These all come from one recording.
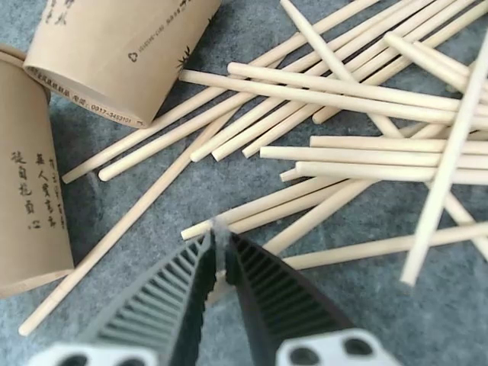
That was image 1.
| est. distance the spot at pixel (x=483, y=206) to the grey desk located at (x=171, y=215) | 0.137m |
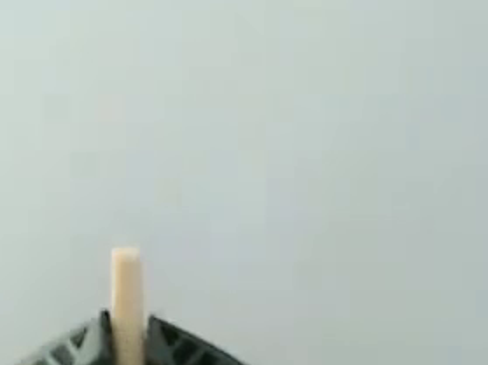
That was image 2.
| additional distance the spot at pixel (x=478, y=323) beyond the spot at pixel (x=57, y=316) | 0.112m |
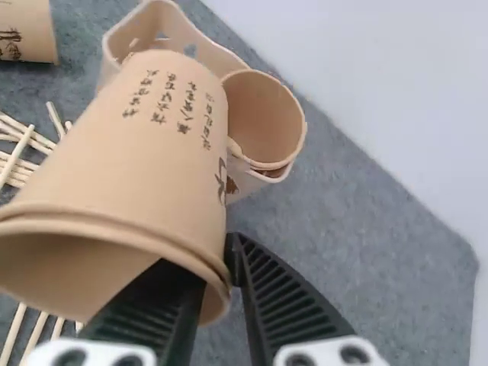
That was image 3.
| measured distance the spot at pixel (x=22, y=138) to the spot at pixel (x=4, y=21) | 0.097m |
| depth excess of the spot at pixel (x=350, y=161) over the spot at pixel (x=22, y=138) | 0.231m |
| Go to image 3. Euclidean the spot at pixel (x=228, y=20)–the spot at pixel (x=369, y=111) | 0.246m |
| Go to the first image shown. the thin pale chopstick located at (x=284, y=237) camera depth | 0.149m |
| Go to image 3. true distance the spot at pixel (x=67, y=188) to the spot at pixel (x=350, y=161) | 0.492m |
